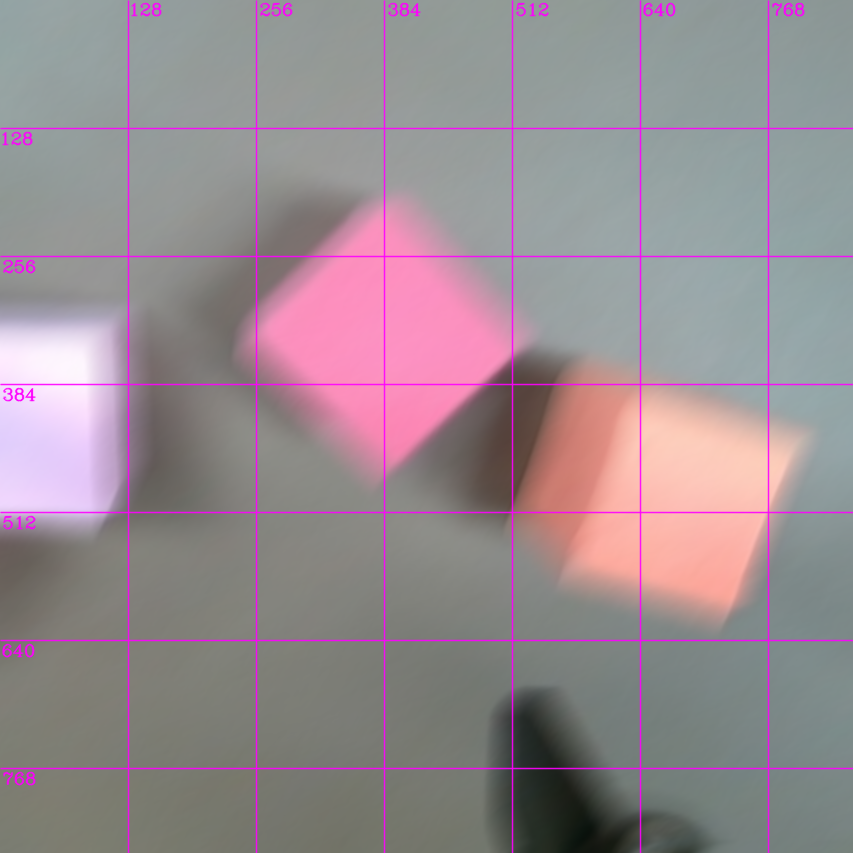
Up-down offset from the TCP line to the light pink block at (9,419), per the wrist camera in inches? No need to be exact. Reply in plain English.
In gripper coordinates, the vertical delta from the gripper's pointing axis to the light pink block at (9,419) is 2 inches up.
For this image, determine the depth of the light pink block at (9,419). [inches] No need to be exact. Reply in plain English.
The image puts the light pink block at (9,419) at a depth of 10 inches.
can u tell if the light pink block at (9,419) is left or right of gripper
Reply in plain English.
To line up with the light pink block at (9,419), the gripper must shift left.
